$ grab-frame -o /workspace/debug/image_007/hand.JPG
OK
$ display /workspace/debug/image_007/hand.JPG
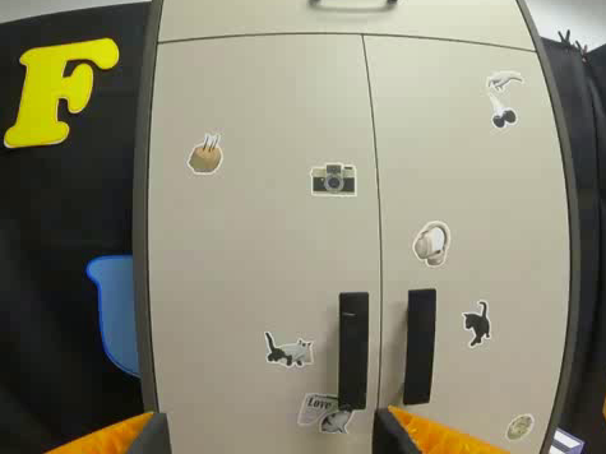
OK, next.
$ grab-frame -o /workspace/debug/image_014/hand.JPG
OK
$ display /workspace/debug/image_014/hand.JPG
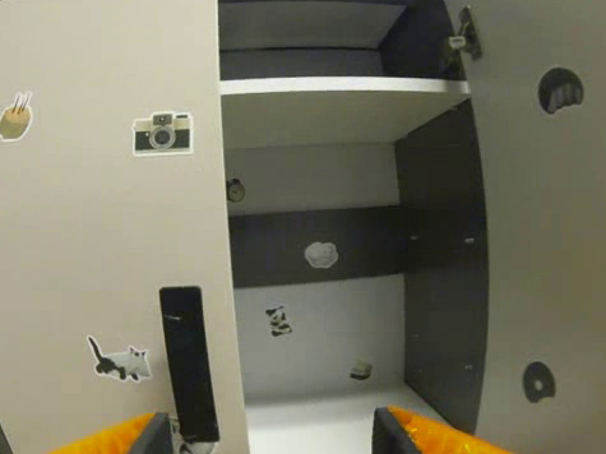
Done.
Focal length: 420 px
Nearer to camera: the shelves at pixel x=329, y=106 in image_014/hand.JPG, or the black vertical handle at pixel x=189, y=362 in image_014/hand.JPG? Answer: The black vertical handle is the nearer one.
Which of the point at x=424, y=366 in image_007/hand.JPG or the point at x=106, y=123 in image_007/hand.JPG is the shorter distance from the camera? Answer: The point at x=424, y=366 in image_007/hand.JPG, by the look of it.
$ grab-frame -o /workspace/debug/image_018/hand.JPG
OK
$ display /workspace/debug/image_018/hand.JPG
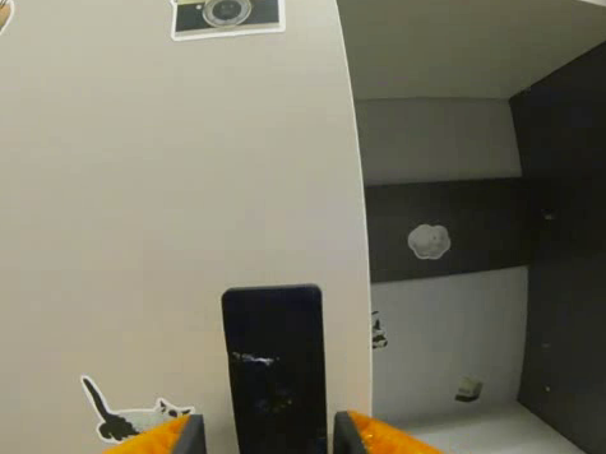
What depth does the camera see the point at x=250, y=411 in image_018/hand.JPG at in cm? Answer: The point at x=250, y=411 in image_018/hand.JPG sits about 11.8 cm away.
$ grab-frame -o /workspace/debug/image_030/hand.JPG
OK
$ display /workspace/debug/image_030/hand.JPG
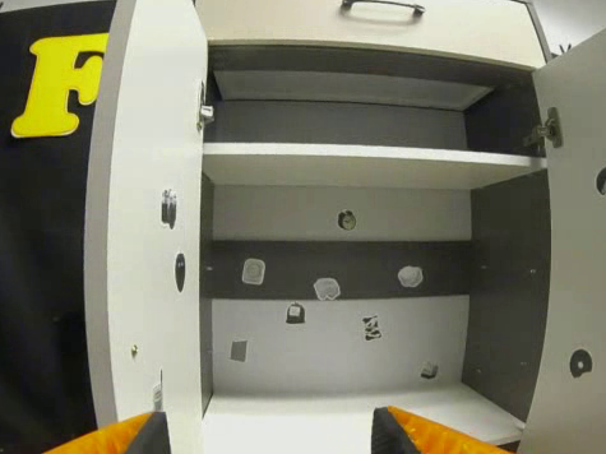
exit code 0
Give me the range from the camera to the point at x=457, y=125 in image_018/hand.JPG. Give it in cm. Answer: I'd estimate 46.0 cm.
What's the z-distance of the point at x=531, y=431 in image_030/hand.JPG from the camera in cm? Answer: Estimated at 45.9 cm.
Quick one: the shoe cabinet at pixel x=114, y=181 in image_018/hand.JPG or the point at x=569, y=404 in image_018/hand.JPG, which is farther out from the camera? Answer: The point at x=569, y=404 in image_018/hand.JPG is the more distant one.
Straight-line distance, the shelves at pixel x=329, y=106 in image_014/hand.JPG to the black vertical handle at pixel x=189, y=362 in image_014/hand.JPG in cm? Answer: 31.5 cm
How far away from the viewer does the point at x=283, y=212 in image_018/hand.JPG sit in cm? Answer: 15.4 cm or so.
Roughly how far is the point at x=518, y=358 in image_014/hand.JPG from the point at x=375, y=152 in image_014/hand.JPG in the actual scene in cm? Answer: 44.0 cm or so.
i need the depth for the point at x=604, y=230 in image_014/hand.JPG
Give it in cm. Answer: The camera is 20.4 cm from the point at x=604, y=230 in image_014/hand.JPG.
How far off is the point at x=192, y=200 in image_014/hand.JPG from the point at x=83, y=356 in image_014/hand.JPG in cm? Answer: Roughly 18.0 cm.
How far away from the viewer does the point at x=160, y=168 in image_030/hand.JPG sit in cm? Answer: The point at x=160, y=168 in image_030/hand.JPG sits about 28.8 cm away.
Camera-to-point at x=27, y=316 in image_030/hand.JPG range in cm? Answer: About 74.7 cm.
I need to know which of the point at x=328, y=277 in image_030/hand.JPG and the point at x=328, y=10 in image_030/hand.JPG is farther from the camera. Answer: The point at x=328, y=277 in image_030/hand.JPG is deeper.
